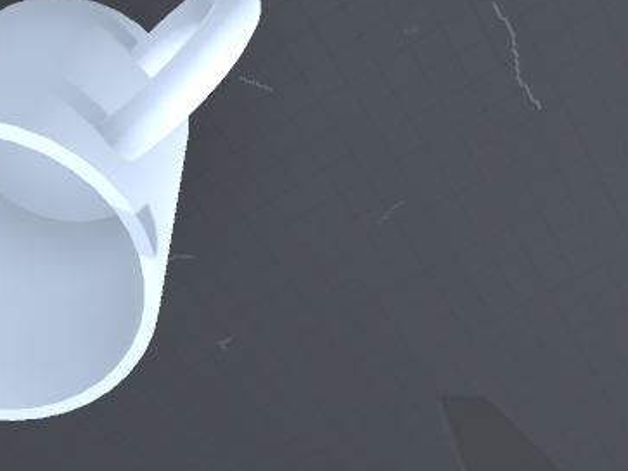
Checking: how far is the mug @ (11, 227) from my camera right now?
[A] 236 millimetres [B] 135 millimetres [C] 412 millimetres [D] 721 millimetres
[A]
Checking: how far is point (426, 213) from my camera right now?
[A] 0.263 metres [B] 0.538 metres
[A]
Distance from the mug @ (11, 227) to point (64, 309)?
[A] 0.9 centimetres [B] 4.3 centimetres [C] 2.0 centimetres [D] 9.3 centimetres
[B]
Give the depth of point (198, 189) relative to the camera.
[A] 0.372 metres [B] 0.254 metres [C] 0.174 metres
[B]
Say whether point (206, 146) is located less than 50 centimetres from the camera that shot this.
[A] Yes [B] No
[A]
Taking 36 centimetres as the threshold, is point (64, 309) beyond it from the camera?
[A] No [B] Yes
[A]
